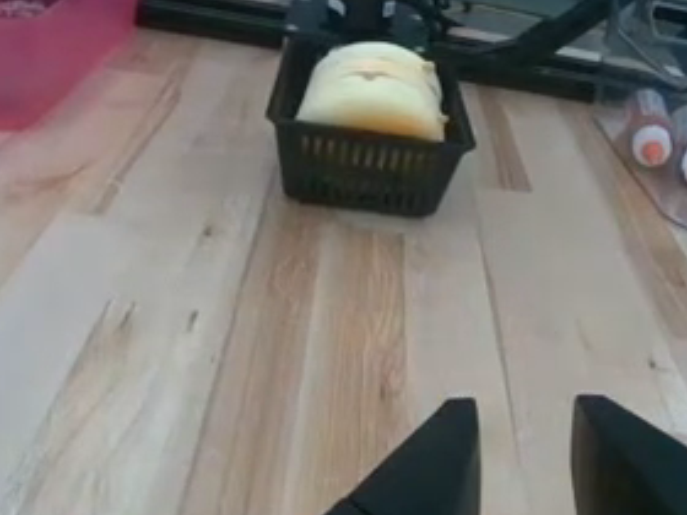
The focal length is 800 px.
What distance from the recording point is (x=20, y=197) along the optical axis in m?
0.436

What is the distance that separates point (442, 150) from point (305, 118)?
7.6 centimetres

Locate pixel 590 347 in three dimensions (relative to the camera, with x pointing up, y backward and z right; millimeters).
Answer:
(-44, -376, 121)

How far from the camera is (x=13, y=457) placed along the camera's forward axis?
11.16 inches

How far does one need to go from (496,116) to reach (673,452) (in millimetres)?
589

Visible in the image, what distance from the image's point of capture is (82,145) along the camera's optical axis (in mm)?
498

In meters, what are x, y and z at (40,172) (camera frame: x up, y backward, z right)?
(0.046, -0.463, -0.163)

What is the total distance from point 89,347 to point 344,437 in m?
0.112

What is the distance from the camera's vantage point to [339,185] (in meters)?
0.458

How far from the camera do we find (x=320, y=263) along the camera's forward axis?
1.359ft

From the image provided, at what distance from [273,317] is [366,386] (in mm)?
61

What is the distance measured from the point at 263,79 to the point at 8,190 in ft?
0.818

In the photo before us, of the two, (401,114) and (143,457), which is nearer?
(143,457)

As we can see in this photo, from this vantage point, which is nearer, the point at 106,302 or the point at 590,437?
the point at 590,437

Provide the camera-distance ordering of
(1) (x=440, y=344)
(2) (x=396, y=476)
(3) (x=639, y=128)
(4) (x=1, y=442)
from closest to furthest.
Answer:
(2) (x=396, y=476), (4) (x=1, y=442), (1) (x=440, y=344), (3) (x=639, y=128)

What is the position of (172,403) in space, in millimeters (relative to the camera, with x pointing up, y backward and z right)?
(-56, -314, -64)

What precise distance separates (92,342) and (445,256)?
189 mm

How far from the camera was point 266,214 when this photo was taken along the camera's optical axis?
45.4 centimetres

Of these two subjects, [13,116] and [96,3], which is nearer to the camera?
[13,116]

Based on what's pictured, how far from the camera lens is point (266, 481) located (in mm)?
284

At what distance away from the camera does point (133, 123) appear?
53.6cm

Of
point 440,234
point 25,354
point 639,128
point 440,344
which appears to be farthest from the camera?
point 639,128

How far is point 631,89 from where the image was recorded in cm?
62.3
